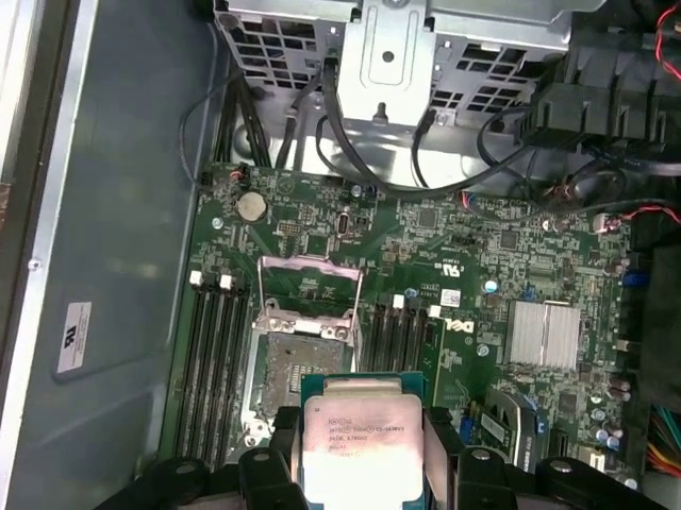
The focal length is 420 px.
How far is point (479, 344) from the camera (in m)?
0.289
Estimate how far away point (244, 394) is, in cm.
28.7
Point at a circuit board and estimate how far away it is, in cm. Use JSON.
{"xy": [454, 278], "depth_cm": 29.3}
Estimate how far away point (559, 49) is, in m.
0.222
